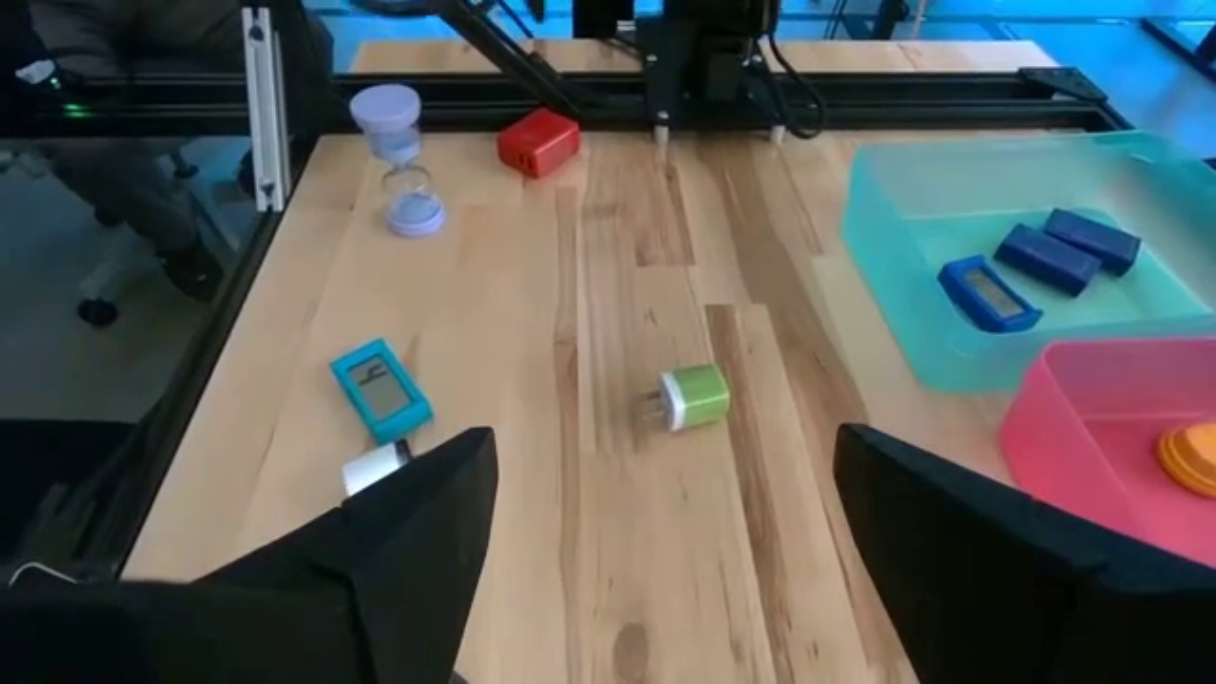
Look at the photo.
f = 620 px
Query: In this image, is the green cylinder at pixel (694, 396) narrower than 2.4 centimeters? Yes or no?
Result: no
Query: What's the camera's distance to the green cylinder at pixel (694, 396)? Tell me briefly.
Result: About 34.7 centimeters.
